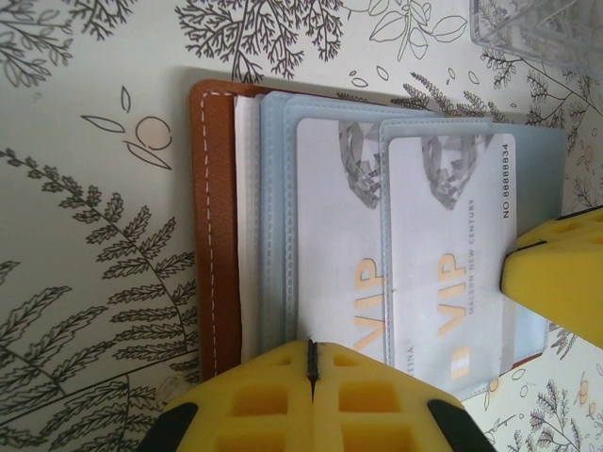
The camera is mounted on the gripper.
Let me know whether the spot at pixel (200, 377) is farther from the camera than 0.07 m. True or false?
True

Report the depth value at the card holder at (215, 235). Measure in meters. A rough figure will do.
~0.08 m

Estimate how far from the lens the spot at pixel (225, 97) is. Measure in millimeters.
~81 mm

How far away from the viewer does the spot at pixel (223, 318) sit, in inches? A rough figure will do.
~3 in

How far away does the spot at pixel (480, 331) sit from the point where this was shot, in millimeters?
~126 mm

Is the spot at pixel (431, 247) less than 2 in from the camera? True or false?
False

